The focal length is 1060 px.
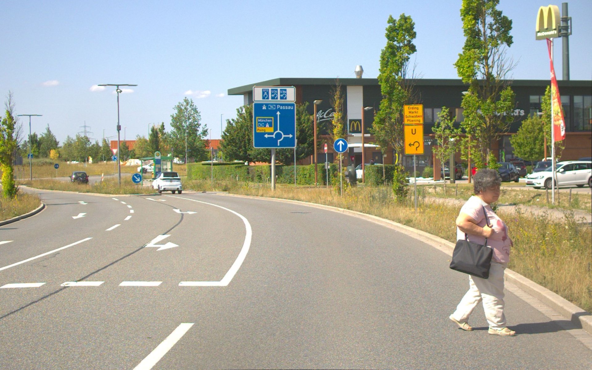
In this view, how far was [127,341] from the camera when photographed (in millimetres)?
9185

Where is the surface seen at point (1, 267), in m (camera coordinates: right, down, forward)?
(-4.54, 1.33, 16.41)

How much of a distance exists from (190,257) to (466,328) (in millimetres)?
8449

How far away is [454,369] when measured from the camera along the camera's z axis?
8036 millimetres

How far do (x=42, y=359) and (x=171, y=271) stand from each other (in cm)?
687

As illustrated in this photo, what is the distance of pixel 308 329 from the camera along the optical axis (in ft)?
32.6

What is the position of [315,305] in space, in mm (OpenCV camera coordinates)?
(240, 1349, 11603)

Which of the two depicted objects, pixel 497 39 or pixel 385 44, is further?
pixel 385 44

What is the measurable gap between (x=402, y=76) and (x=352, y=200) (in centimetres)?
649

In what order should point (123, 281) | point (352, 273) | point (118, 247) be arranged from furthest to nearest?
1. point (118, 247)
2. point (352, 273)
3. point (123, 281)

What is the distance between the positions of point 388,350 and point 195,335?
180 centimetres

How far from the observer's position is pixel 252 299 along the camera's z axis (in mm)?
12051

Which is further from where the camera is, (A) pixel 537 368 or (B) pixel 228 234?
(B) pixel 228 234

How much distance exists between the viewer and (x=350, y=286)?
1343cm

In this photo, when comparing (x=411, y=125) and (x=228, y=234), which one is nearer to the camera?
(x=228, y=234)

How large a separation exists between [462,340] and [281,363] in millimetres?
2030

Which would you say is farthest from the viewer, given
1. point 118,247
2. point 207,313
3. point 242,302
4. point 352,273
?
point 118,247

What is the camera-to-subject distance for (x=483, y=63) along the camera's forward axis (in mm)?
23141

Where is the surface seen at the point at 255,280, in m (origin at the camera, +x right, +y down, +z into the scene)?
(-0.51, 1.31, 14.01)

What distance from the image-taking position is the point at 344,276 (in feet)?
48.3

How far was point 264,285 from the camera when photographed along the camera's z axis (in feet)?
44.1

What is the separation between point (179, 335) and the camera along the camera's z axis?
31.1 ft

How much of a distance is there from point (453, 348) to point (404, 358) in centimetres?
71
